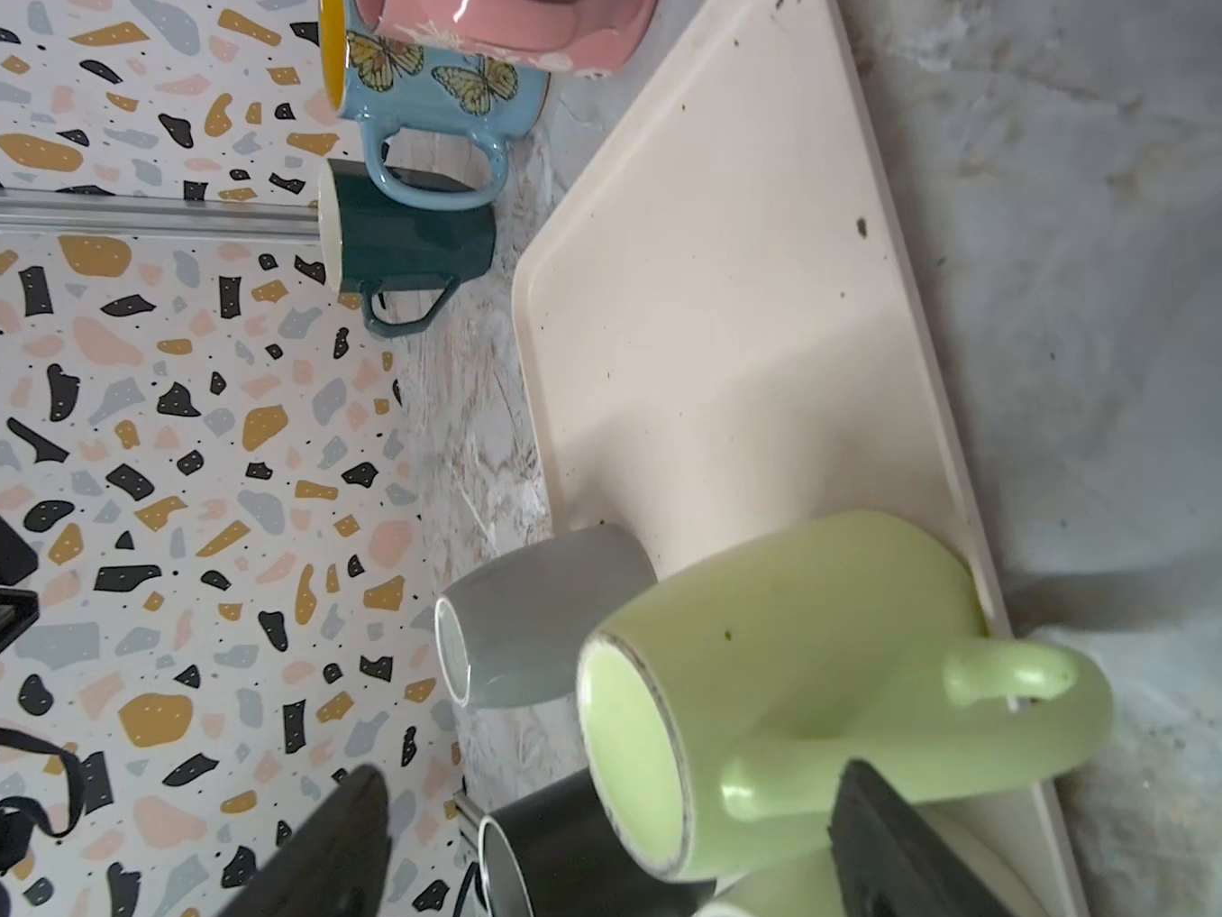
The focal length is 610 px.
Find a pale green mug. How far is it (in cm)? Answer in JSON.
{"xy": [807, 654], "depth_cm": 14.8}
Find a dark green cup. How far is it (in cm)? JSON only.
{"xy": [392, 248], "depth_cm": 41.3}
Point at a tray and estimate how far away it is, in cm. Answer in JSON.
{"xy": [741, 402], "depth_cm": 25.3}
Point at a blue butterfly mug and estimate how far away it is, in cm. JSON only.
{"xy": [398, 87], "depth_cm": 32.6}
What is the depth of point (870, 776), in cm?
8.8
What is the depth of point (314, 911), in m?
0.071
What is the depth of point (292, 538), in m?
0.759
